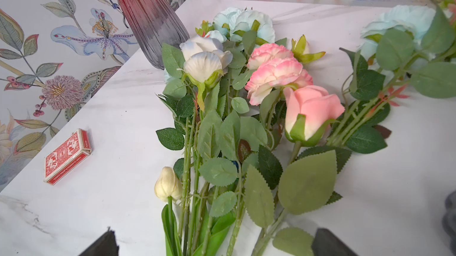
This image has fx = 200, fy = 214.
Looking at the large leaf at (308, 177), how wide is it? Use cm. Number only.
5.6

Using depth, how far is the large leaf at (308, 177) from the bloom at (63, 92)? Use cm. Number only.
60.1

